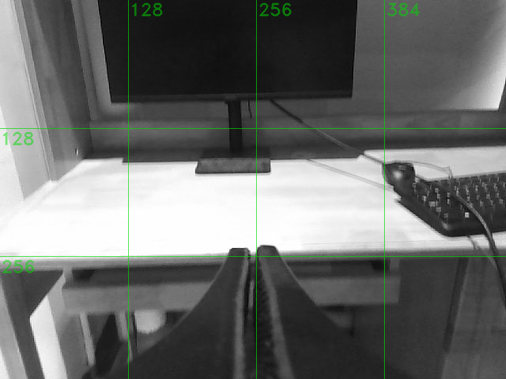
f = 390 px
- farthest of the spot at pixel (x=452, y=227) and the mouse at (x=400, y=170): The mouse at (x=400, y=170).
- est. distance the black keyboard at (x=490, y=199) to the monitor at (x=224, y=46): 22.6 in.
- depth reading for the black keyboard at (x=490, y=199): 25.5 in.
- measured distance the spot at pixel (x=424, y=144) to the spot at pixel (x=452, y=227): 19.7 in.
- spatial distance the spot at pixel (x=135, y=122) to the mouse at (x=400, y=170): 26.0 in.
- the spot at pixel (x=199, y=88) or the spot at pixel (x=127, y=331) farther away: The spot at pixel (x=127, y=331).
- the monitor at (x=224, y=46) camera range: 32.6 in.
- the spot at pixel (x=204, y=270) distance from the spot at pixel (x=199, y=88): 16.6 in.
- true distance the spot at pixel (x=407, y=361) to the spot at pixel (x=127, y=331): 32.3 in.
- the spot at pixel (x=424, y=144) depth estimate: 40.8 in.
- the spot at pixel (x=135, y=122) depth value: 40.5 in.
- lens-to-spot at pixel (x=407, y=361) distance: 32.1 in.
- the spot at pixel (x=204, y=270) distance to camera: 24.4 in.
